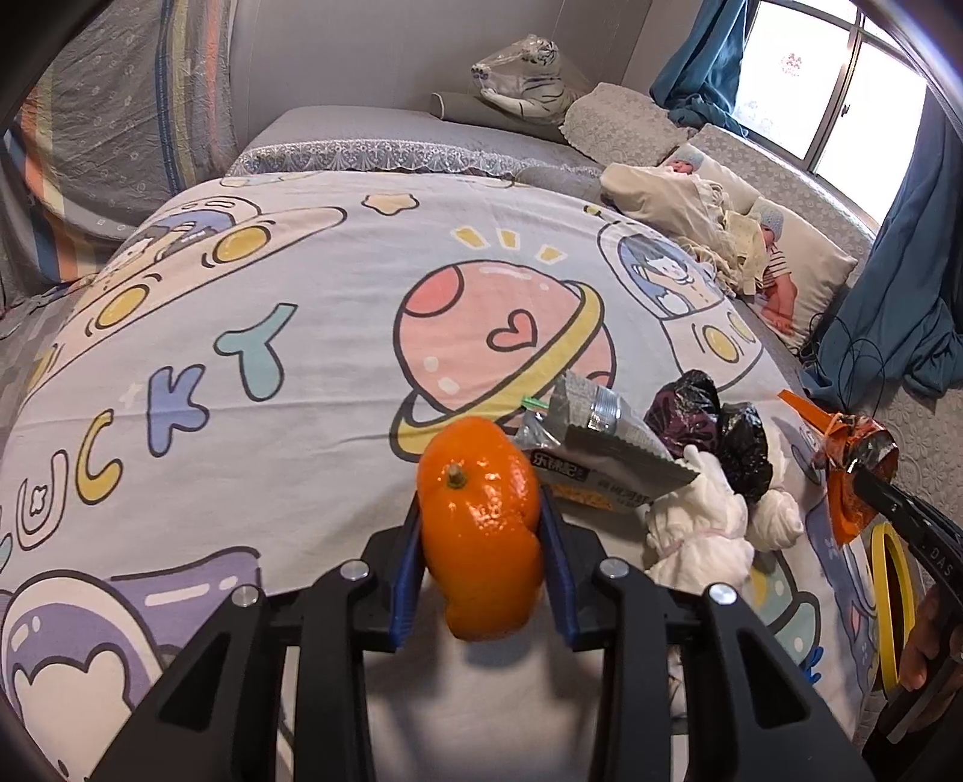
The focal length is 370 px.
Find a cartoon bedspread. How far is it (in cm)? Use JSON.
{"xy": [271, 337], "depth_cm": 17.9}
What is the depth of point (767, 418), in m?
0.248
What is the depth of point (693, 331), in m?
0.293
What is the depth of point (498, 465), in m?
0.103
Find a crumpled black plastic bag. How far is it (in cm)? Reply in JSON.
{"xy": [722, 421], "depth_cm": 15.7}
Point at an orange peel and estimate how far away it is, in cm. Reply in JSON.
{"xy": [481, 536], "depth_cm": 8.9}
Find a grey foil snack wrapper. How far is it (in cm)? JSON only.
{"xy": [593, 446], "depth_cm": 14.0}
